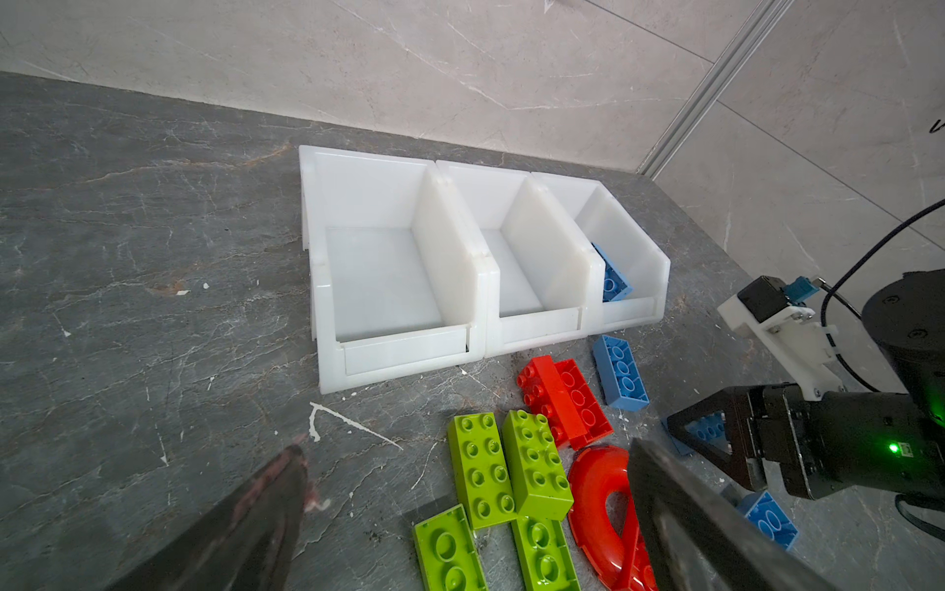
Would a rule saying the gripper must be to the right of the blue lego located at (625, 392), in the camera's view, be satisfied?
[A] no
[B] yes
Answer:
[A]
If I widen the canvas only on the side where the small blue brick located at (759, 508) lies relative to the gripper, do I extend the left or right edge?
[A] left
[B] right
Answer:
[B]
